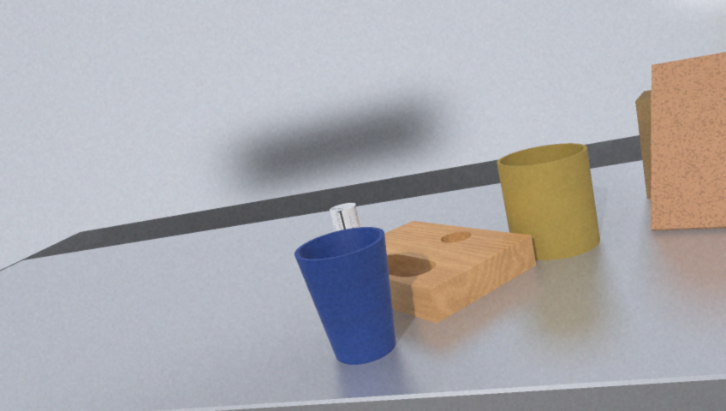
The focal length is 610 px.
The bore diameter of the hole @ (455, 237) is 3.0 cm.
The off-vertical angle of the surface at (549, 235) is 0°.
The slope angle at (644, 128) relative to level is 90°.
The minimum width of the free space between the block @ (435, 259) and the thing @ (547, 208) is 0.9 cm.
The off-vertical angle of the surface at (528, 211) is 0°.
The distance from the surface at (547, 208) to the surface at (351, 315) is 21.8 cm.
